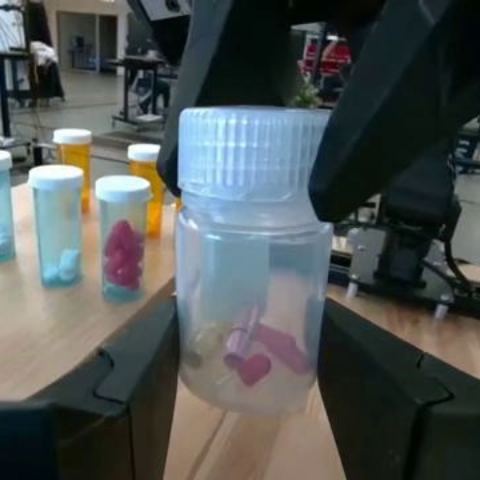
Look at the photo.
Question: The white ribbed cap at [247, 146] width, in cm?
Answer: 1.7 cm

Question: From where this photo was taken, how far away is the yellowish bottle at [72, 139]?
[a] 31.6 cm
[b] 62.8 cm
Answer: [a] 31.6 cm

Question: Guess the length of the white ribbed cap at [247, 146].
[a] 5.1 cm
[b] 2.8 cm
Answer: [b] 2.8 cm

Question: Next, the distance between the yellowish bottle at [72, 139] and the white ribbed cap at [247, 146].
[a] 7.4 cm
[b] 14.1 cm
[c] 50.5 cm
[d] 26.7 cm
Answer: [d] 26.7 cm

